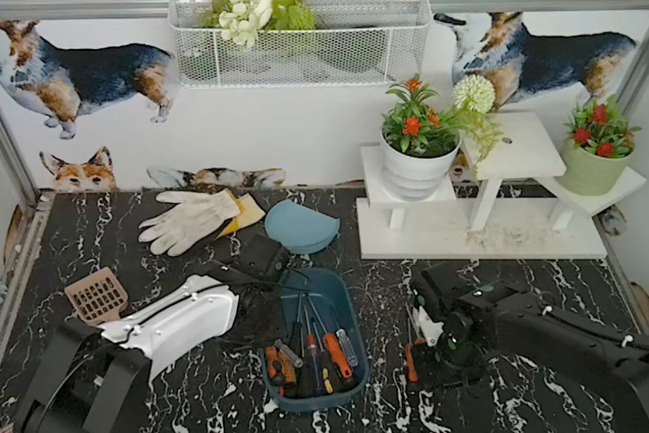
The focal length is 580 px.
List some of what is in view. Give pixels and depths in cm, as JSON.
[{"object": "teal storage box", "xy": [336, 300], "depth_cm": 101.7}, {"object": "white work glove", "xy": [192, 215], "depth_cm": 117.4}, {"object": "green potted red flowers", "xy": [598, 152], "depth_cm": 94.1}, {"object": "white potted red flowers", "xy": [420, 150], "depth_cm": 95.6}, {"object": "blue plastic dustpan scoop", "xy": [299, 228], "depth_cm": 117.5}, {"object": "white stepped stand", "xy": [508, 200], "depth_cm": 123.5}]
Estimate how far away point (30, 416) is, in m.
0.514
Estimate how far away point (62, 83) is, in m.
1.076
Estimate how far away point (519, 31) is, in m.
1.021
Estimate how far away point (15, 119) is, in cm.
112.4
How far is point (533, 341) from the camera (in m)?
0.609
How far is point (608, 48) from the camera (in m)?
1.043
